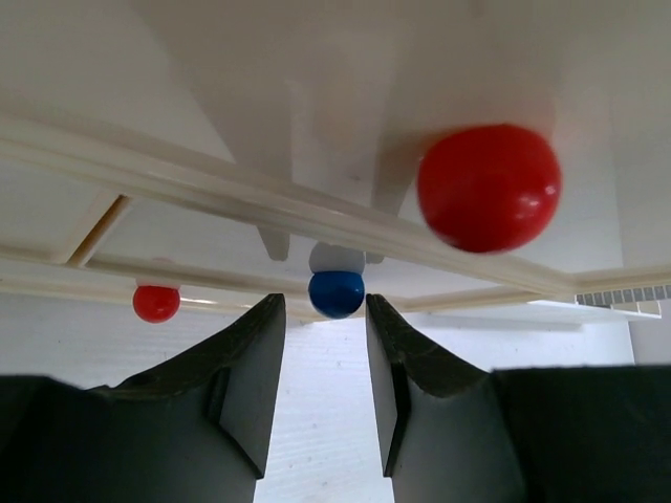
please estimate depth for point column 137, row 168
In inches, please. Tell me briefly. Roughly 2.4 inches from the viewpoint.
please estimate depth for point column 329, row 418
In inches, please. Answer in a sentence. I'd estimate 10.6 inches.
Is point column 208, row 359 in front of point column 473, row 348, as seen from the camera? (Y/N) Y
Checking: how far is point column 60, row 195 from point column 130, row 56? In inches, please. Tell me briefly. Roughly 1.8 inches in a straight line.
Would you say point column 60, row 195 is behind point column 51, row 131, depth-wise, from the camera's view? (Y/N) Y
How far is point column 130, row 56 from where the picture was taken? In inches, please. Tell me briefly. About 1.6 inches from the camera.
